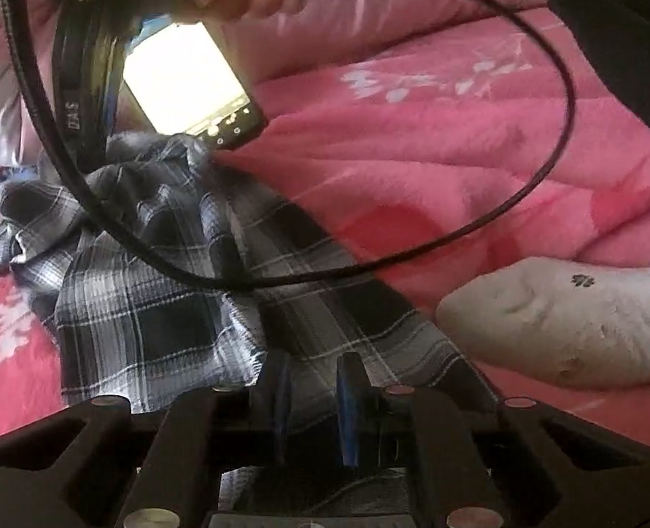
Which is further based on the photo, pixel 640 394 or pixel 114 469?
pixel 640 394

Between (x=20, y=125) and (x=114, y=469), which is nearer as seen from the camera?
(x=114, y=469)

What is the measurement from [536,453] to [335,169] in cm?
23.8

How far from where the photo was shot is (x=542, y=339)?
20.2 centimetres

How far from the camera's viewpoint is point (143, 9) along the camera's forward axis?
0.693 feet

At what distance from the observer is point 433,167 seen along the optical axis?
0.280 meters

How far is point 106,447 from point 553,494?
0.066 m

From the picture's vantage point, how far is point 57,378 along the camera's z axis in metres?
0.204

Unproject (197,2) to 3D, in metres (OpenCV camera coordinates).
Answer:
(-0.055, -0.111, 0.208)

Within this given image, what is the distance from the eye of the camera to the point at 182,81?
1.129ft

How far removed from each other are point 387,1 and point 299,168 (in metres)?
0.190

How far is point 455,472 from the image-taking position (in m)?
0.070

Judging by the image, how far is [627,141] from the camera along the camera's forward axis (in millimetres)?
275

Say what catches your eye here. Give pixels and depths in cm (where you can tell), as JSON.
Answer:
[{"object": "black cable", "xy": [572, 106]}, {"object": "plaid shirt", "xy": [165, 288]}, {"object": "lit phone", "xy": [195, 84], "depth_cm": 34.6}]

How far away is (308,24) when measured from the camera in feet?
1.256

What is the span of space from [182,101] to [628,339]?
302 millimetres

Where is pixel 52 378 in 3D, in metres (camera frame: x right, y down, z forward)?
(-0.114, 0.050, 0.205)

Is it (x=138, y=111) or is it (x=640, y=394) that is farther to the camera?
(x=138, y=111)
